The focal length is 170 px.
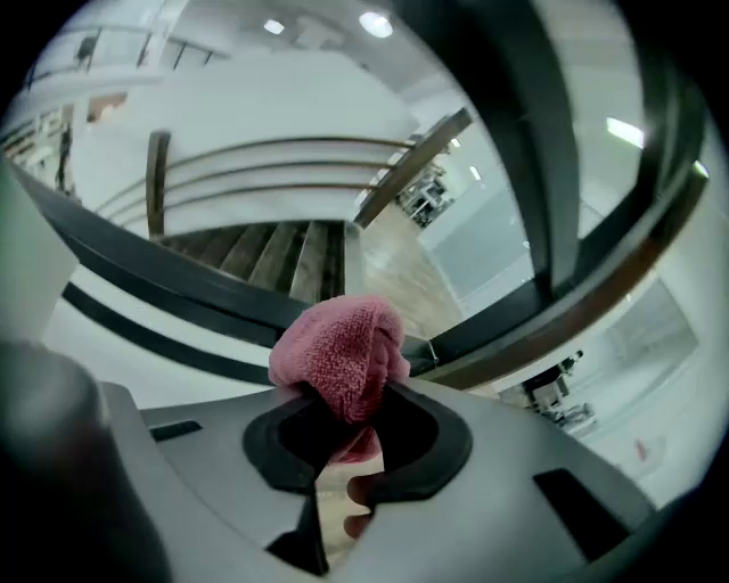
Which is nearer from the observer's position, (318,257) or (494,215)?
(318,257)

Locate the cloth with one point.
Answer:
(340, 350)

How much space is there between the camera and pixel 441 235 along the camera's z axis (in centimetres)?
302.7

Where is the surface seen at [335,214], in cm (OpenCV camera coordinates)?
(-23.7, -67.5, 153.6)

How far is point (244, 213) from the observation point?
1434mm

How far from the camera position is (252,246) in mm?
1258

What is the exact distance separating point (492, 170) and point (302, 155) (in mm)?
3000

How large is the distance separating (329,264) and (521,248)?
2.682 m

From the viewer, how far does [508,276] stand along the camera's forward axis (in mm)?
2010

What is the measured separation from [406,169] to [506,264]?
202.6 centimetres

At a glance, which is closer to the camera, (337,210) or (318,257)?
(318,257)

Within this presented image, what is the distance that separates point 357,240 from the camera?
1.389m

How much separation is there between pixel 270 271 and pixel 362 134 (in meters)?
1.260

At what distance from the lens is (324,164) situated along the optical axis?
122.9 cm

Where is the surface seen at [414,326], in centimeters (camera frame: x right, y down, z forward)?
(40.3, 29.9, 126.5)

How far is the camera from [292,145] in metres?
1.099

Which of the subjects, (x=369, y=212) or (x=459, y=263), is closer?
(x=369, y=212)

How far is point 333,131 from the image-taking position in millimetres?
1073
